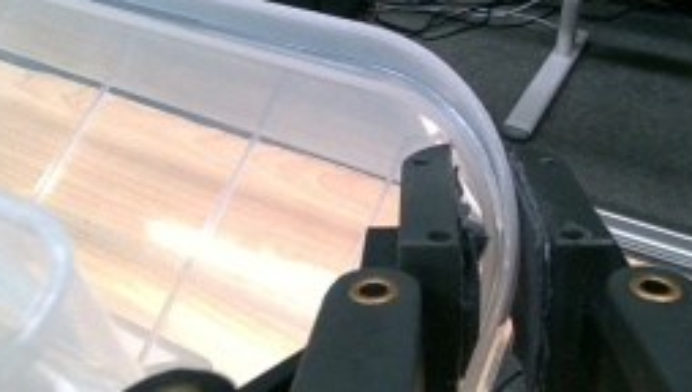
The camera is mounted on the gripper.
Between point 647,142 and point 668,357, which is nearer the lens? point 668,357
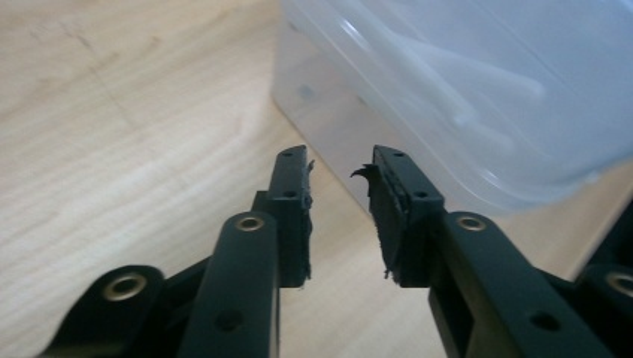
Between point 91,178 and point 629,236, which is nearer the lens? point 91,178
